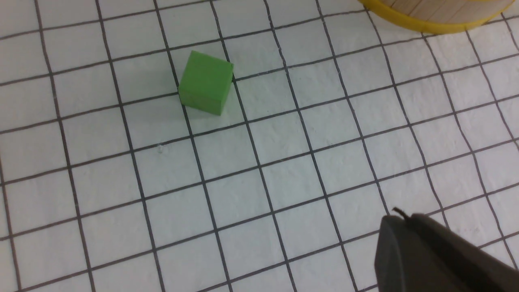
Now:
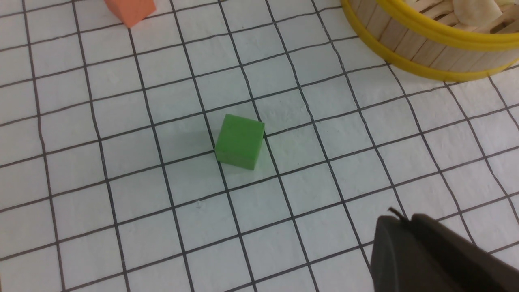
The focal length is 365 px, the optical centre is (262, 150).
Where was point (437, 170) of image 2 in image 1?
[406, 123]
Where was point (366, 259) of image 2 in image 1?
[330, 209]
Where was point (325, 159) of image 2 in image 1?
[295, 108]
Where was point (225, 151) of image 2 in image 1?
[190, 93]
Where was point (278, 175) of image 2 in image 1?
[246, 122]
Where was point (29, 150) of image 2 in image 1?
out of view
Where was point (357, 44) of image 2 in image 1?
out of view
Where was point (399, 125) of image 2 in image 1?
[373, 75]
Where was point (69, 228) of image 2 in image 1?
[17, 169]
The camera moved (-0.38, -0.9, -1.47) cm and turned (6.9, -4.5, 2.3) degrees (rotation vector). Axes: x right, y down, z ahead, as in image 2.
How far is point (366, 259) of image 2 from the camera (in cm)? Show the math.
Match in image 1: (330, 209)
Lens distortion: small
Corrected for the turn = (330, 209) rotated by (-6.9, 4.5, -2.3) degrees = (366, 253)
Disparity in y = 253 - 259 = -6 px, too small to triangulate
Depth by eye ~ 31.2 cm
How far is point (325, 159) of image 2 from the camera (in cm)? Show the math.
Match in image 1: (295, 108)
Lens distortion: small
Corrected for the turn = (295, 108) rotated by (-6.9, 4.5, -2.3) degrees = (323, 150)
Disparity in y = 150 - 159 = -9 px, too small to triangulate
Depth by eye ~ 34.3 cm
